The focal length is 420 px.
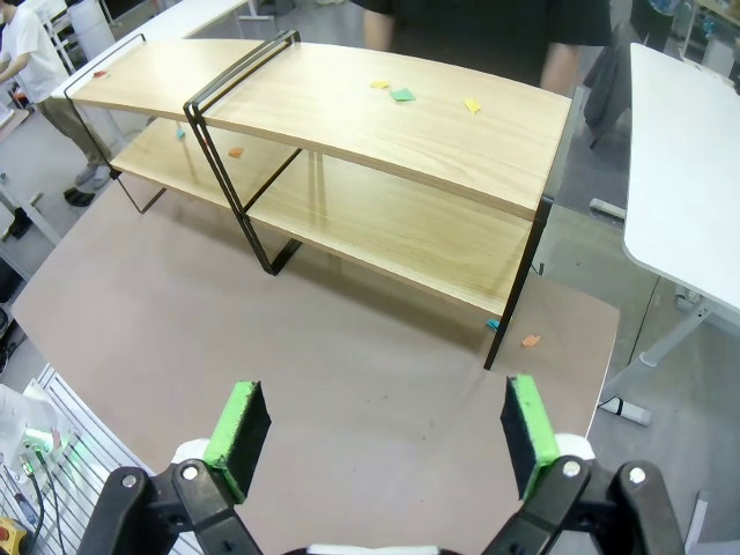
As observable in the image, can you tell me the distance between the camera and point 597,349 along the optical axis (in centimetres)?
60.0

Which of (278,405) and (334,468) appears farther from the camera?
(278,405)

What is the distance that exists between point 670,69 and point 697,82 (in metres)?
0.12

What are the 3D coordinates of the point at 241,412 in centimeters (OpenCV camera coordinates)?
(-3.9, 3.8, 11.8)

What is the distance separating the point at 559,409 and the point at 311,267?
1.560 feet

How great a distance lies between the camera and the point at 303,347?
2.147 ft

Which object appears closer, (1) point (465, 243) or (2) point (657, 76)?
(1) point (465, 243)

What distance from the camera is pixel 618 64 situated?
5.266 ft

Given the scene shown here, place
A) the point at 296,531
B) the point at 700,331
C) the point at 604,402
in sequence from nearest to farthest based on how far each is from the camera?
the point at 296,531 < the point at 604,402 < the point at 700,331

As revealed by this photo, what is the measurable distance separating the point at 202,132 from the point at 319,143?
0.601 ft

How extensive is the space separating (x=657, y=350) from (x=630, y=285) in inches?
27.57

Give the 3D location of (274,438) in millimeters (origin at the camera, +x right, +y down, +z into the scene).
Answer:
(-142, 227, 579)

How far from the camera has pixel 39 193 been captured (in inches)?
91.68

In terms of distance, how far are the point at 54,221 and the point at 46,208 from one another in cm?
23.1

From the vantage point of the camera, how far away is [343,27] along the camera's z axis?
2892 millimetres

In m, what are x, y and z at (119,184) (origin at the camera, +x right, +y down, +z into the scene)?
(-0.659, -0.265, 0.938)

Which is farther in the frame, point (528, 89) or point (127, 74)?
point (127, 74)

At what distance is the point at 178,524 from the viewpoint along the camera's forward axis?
8.9 cm

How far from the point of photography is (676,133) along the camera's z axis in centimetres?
88.1

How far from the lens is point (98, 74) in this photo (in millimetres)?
610

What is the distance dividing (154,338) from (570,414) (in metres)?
0.71

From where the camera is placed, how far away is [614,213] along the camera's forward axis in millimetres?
1760

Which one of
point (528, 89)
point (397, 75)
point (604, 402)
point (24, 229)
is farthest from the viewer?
point (24, 229)
